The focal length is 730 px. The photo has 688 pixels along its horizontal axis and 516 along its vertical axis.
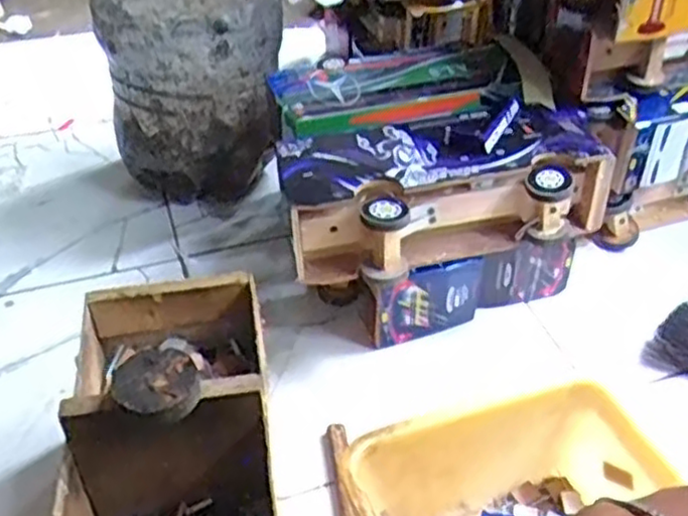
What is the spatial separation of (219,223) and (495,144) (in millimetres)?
426

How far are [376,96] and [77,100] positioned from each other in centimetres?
63.8

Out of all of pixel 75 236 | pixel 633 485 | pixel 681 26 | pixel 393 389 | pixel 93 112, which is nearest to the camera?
pixel 633 485

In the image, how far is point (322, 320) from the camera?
921 mm

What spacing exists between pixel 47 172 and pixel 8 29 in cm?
69.9

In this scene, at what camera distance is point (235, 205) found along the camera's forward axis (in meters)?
1.046

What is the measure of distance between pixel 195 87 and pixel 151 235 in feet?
0.733

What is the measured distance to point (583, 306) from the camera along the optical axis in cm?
100.9

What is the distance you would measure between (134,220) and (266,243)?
7.59 inches

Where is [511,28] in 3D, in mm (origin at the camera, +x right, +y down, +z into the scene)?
(228, -312, 988)

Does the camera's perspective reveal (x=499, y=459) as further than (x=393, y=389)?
No

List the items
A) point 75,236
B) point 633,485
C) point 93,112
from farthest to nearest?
point 93,112
point 75,236
point 633,485

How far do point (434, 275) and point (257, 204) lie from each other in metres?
0.319

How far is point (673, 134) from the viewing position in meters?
0.893

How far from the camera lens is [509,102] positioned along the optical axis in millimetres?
848

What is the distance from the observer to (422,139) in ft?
2.645

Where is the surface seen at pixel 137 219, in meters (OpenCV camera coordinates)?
(-0.287, -0.054, 1.042)

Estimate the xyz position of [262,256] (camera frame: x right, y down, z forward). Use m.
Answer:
(-0.109, -0.002, 0.995)

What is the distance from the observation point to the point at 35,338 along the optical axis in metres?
0.886

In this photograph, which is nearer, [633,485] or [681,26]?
[633,485]

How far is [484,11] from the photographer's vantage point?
3.492 ft

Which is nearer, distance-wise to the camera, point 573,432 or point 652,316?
point 573,432

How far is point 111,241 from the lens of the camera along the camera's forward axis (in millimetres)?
1011
